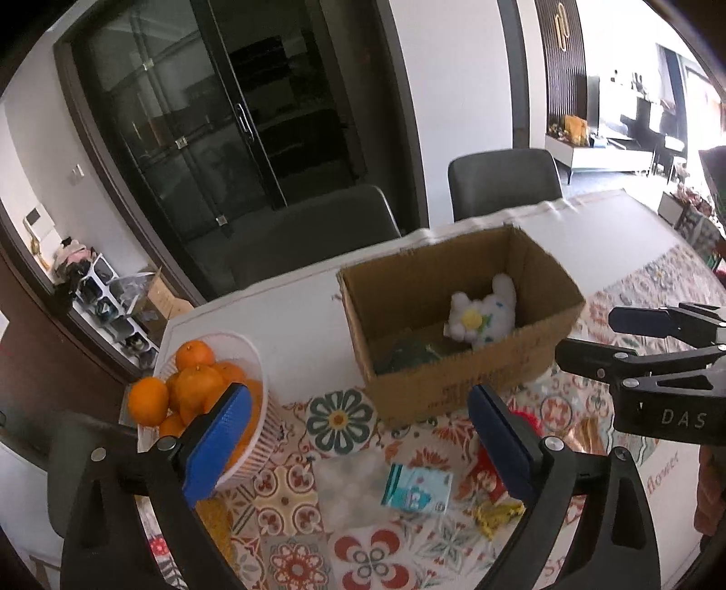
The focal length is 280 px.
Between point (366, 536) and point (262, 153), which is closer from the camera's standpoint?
point (366, 536)

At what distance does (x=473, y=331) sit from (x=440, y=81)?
126.4 centimetres

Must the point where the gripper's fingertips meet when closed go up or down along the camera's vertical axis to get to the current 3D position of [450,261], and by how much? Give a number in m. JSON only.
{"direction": "up", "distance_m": 0.093}

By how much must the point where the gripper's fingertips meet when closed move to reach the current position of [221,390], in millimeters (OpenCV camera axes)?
(-159, 60, 152)

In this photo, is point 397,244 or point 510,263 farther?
point 397,244

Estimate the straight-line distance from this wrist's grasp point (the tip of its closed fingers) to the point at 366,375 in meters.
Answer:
0.089

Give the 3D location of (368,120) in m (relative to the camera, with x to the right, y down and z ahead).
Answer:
(0.044, -0.999, 1.244)

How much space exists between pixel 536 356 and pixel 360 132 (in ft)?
4.764

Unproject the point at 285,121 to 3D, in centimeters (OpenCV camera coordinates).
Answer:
(-41.7, -105.0, 127.5)

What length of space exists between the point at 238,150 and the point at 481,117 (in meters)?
1.229

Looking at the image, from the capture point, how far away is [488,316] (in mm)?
320

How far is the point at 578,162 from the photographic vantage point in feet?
5.460

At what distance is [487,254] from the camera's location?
0.328 metres

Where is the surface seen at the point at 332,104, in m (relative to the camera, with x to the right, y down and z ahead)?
(-0.153, -1.153, 1.266)

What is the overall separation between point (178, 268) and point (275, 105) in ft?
3.619

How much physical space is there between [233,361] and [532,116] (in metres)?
3.155

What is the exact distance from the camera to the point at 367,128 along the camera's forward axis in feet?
4.194

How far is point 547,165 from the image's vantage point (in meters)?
0.568

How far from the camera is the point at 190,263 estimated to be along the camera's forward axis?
146.4cm

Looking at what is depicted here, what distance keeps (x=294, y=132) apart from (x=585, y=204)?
145.4 cm

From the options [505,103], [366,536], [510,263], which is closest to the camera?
[366,536]

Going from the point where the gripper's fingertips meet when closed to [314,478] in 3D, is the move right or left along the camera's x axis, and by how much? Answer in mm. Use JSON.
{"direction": "left", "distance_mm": 58}

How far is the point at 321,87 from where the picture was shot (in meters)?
1.169

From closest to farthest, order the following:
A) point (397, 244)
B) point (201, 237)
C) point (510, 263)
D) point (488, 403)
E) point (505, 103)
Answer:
1. point (488, 403)
2. point (510, 263)
3. point (397, 244)
4. point (505, 103)
5. point (201, 237)

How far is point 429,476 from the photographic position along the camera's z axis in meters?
0.255

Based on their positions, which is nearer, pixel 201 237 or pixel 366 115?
pixel 366 115

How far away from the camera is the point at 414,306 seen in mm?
371
